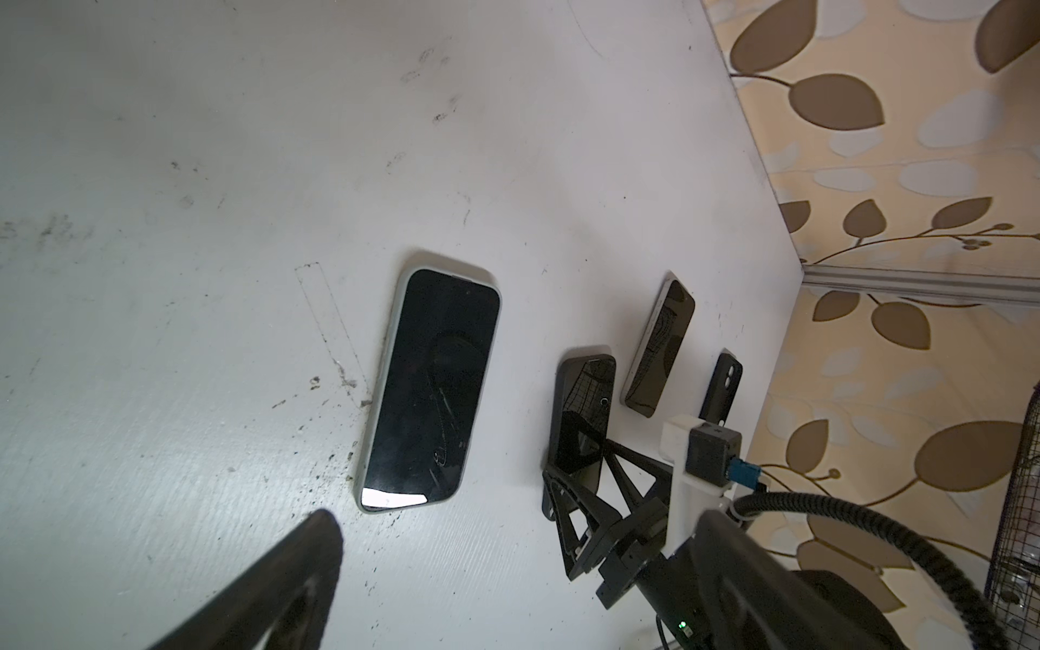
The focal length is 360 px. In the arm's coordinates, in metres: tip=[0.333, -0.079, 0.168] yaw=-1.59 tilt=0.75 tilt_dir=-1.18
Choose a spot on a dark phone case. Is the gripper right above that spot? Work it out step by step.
Dark phone case: at (583, 375)
Spot straight below the gripper: (338, 380)
Offset right in the image ≈ 0.202 m
Offset up in the image ≈ -0.038 m
Image right, in the arm's axes = (cos(yaw), sin(yaw)) = (cos(-1.59), sin(-1.59)) = (-0.019, -1.000)
Image up, in the arm's axes = (-sin(yaw), cos(yaw)) = (1.000, -0.019)
Move = offset right × image right + offset up × image up = 0.202 × (-0.019, -1.000) + (-0.038) × (1.000, -0.019) = (-0.042, -0.201) m
New position = tip + move = (0.333, -0.079) + (-0.042, -0.201) = (0.291, -0.280) m
Distance to move = √((-0.042)² + (-0.201)²) = 0.205 m
Lined up (within 0.02 m)? 0.205 ≥ 0.02, so no
